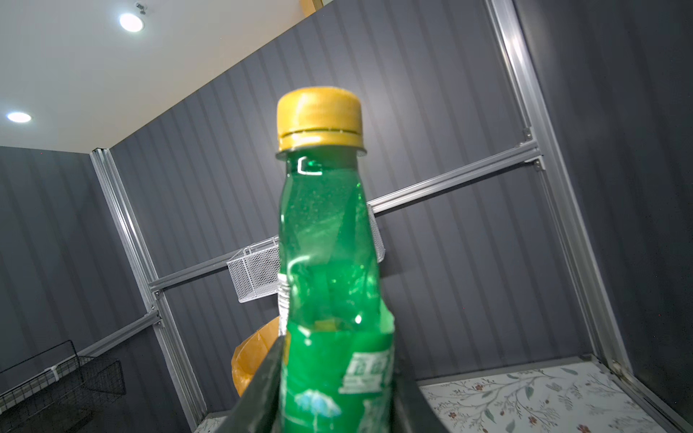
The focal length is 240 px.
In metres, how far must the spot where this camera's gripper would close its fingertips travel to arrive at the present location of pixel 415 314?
0.63

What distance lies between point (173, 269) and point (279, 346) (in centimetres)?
93.0

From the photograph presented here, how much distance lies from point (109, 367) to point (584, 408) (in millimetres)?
1079

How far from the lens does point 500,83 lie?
1.738ft

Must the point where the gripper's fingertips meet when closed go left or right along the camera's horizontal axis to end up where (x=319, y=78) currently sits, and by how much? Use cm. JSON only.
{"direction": "left", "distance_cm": 3.7}

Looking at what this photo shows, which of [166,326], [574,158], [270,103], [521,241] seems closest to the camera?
[574,158]

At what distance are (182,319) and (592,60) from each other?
118.3 cm

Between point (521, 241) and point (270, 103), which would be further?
point (270, 103)

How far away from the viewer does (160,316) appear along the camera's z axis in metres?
0.84

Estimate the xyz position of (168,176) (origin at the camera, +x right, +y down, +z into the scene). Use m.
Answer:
(-0.536, -0.106, 0.787)

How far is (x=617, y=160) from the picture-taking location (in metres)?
0.37

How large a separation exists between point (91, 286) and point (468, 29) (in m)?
1.18

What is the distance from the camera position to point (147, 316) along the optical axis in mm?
806

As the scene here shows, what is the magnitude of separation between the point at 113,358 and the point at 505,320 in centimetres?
106.8

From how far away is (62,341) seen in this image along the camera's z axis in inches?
24.58

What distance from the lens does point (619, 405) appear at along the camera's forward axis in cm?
42.9

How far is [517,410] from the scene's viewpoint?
482 mm

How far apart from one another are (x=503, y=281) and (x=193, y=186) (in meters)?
0.90

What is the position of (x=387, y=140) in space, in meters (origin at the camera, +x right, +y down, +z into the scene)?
(0.132, -0.164, 0.604)

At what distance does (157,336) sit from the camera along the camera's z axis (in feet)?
2.73

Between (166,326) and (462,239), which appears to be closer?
(462,239)

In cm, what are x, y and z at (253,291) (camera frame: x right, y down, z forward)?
(-20.4, 18.9, 61.2)

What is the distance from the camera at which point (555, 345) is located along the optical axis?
22.51 inches

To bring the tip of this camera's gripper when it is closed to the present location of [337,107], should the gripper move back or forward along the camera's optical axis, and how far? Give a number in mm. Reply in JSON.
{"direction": "back", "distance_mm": 19}

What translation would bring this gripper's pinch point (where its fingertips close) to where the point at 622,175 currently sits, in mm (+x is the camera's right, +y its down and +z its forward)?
(443, -101, 277)

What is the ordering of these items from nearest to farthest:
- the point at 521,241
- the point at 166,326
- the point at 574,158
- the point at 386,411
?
the point at 386,411 < the point at 574,158 < the point at 521,241 < the point at 166,326

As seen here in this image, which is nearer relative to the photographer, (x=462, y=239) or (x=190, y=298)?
(x=462, y=239)
